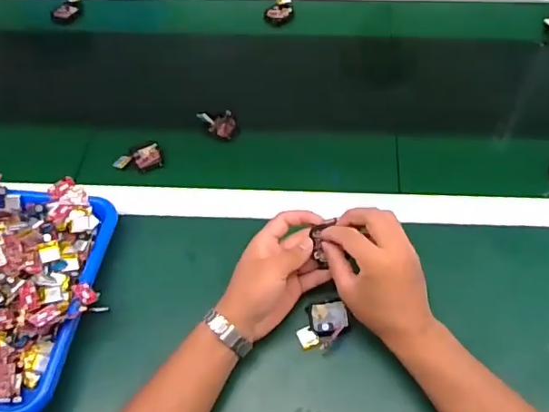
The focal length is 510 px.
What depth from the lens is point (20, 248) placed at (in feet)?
1.79

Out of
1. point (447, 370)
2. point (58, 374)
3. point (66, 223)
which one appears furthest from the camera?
point (66, 223)

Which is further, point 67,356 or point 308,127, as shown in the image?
point 308,127

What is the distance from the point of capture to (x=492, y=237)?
1.852 feet

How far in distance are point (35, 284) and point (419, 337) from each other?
380 mm

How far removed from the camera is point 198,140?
67.3cm

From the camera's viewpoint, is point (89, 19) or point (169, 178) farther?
point (89, 19)

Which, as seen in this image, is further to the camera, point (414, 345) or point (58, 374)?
point (58, 374)

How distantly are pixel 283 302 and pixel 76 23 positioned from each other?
1.986 feet

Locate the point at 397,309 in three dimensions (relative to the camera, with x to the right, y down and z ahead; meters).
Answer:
(0.109, 0.091, 0.432)

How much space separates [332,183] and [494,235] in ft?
0.67

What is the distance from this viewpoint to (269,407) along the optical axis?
47.5 centimetres

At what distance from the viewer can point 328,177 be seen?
64.2 cm

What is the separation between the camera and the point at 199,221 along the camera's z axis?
619mm

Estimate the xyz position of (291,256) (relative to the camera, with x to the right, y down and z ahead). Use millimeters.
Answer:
(18, 50, 491)

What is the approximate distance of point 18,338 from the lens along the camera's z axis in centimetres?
51.5

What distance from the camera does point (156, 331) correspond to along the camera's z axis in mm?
584

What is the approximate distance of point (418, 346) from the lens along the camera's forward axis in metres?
0.43

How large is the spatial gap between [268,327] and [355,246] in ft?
0.41

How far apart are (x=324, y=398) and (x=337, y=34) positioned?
59.3cm

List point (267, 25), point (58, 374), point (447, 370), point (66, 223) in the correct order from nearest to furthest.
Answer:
point (447, 370) → point (58, 374) → point (66, 223) → point (267, 25)

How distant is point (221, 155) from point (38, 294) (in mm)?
266

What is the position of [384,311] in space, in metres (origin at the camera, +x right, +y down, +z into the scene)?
(0.098, 0.094, 0.436)
